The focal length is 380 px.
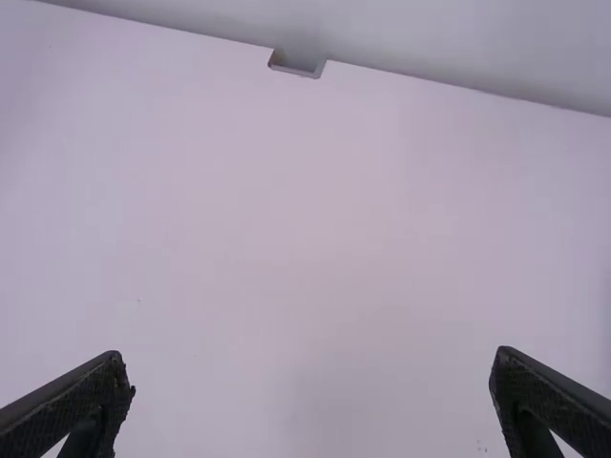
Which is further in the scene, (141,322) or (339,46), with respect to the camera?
(339,46)

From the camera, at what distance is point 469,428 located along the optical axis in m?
0.29

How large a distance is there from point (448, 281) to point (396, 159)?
13.2 cm

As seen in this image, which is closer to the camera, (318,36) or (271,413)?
(271,413)

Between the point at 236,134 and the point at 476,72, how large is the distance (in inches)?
10.84

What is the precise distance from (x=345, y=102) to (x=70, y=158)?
303 mm

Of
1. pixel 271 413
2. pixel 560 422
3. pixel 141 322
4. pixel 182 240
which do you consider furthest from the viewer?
pixel 182 240

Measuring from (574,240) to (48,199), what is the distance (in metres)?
0.52

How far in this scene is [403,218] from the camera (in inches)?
14.04

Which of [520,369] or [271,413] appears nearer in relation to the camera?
[520,369]

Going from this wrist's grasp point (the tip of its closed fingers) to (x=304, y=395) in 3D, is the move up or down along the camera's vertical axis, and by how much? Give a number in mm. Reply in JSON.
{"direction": "down", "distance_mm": 97}

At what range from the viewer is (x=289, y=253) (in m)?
0.35

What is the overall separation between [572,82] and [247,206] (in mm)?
362

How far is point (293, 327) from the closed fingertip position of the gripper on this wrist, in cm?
23.4

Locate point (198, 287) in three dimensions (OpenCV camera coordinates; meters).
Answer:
(-0.099, 0.049, 0.340)

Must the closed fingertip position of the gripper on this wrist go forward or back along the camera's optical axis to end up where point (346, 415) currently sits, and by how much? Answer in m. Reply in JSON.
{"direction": "forward", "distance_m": 0.202}

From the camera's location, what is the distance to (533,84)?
405 mm

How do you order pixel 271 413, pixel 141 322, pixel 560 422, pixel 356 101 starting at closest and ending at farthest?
pixel 560 422
pixel 271 413
pixel 141 322
pixel 356 101

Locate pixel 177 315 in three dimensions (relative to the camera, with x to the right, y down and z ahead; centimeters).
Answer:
(-11.5, 7.3, 33.2)

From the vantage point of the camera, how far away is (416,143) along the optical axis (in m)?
0.39

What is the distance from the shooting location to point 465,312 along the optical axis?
1.057 ft

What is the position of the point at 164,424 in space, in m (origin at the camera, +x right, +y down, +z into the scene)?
(-0.115, 0.154, 0.300)

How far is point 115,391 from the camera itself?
0.09 m

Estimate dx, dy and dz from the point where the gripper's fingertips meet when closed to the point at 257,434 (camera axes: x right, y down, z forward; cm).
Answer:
(-4.0, 12.5, 20.0)

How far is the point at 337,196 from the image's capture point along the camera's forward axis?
36.8cm

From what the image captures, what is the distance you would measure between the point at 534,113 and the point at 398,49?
0.16 m

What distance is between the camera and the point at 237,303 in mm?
334
